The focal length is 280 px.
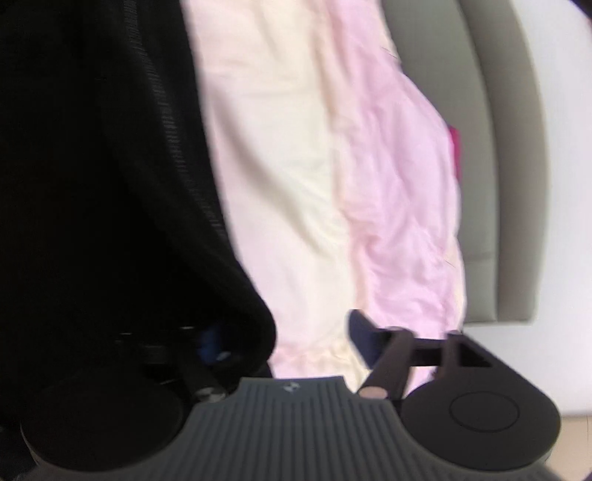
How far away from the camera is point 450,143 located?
0.501 metres

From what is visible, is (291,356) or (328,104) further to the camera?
(328,104)

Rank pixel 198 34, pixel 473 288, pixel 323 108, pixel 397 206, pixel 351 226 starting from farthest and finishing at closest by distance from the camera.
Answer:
1. pixel 473 288
2. pixel 397 206
3. pixel 351 226
4. pixel 323 108
5. pixel 198 34

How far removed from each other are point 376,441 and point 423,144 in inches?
18.18

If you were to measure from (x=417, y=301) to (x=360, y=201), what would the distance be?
0.272 meters

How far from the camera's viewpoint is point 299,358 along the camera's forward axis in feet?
0.779

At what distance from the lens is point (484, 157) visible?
65.8 cm

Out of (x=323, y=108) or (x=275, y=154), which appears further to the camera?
(x=323, y=108)

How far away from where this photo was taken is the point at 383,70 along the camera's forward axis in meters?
0.323

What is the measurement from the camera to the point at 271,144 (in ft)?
0.670

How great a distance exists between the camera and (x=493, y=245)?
29.64 inches

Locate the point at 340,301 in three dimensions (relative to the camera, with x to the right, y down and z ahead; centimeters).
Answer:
(5.0, 6.0, 29.7)

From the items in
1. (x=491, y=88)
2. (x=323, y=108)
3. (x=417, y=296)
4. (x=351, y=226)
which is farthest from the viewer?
(x=491, y=88)

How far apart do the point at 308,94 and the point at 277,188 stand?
11.2 centimetres

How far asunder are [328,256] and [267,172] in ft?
0.362

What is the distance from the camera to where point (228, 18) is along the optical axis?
6.19 inches

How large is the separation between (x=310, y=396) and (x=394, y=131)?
1.316ft

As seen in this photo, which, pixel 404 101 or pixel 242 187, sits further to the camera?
pixel 404 101

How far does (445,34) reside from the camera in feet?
1.760

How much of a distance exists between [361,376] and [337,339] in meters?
0.098

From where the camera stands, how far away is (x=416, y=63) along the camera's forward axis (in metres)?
0.592

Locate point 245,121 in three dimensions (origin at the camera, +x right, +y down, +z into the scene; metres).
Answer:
(-0.036, -0.091, 0.182)

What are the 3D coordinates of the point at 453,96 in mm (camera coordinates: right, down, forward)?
(454, -433, 607)
